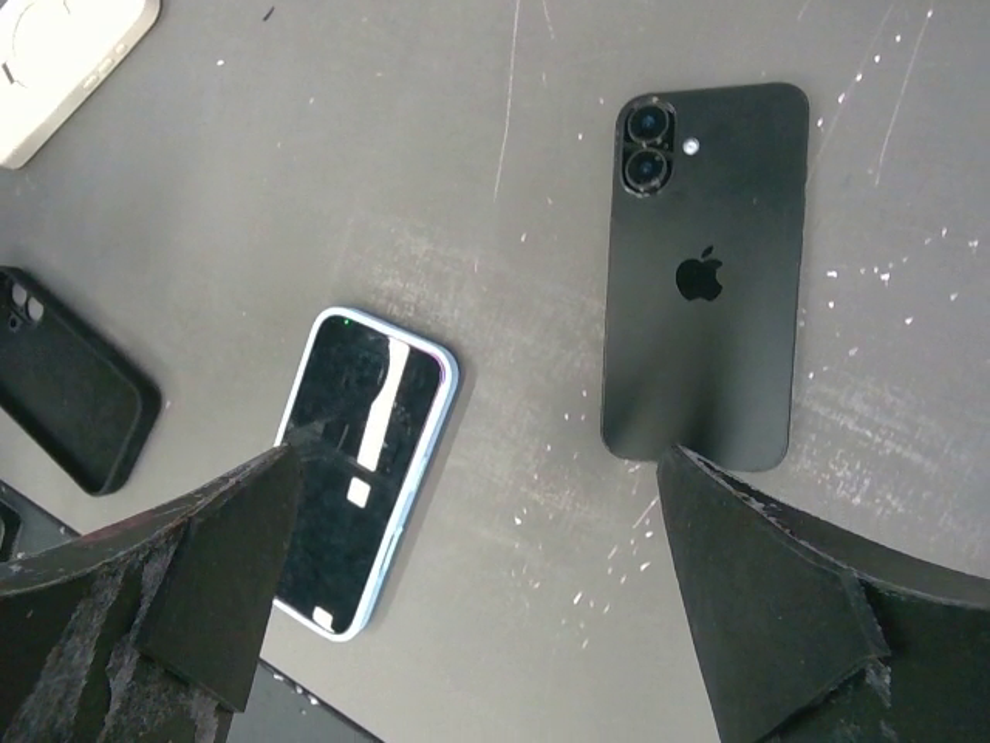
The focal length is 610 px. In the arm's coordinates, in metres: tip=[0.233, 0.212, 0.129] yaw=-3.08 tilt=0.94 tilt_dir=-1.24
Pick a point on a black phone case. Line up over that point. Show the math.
Black phone case: at (73, 393)
Spot straight below the gripper: (576, 429)
Gap right in the image ≈ -0.299 m
Gap up in the image ≈ 0.011 m
Image right, in the arm's axes = (cos(yaw), sin(yaw)) = (cos(-3.08), sin(-3.08)) = (-0.998, -0.062)
Image up, in the arm's axes = (-sin(yaw), cos(yaw)) = (0.062, -0.998)
Move = gap right * image right + gap up * image up = -0.299 * (-0.998, -0.062) + 0.011 * (0.062, -0.998) = (0.299, 0.008) m
Target = tip + move = (0.233, 0.212) + (0.299, 0.008) = (0.532, 0.220) m
Distance to move = sqrt(0.299^2 + 0.008^2) = 0.299 m
Lined up before the move (within 0.02 m)? 0.299 >= 0.02, so no
